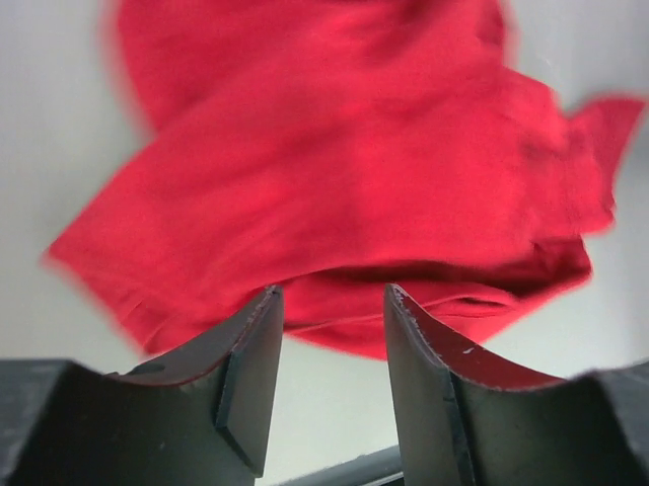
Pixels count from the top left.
Okay, pixel (52, 330) versus pixel (140, 399): which one's closer to the camera? Tell me briefly. Answer: Pixel (140, 399) is closer.
what is distance of pixel (491, 118) to the camera
Tell me briefly. Answer: About 227 millimetres.
distance from camera to pixel (208, 435)? Tell me briefly. Answer: Pixel (208, 435) sits about 65 millimetres away.
Please give distance of pixel (208, 435) from pixel (352, 358). Tell me briefly. Answer: I get 216 millimetres.
Where along the depth axis is pixel (449, 441), counting from the camera? Tell me briefly. Answer: That's 63 millimetres.
Is it more than 500 millimetres from the camera to pixel (352, 358)? Answer: No
what is distance between pixel (295, 14) and pixel (491, 118)
Tell me briefly. Answer: About 123 millimetres.
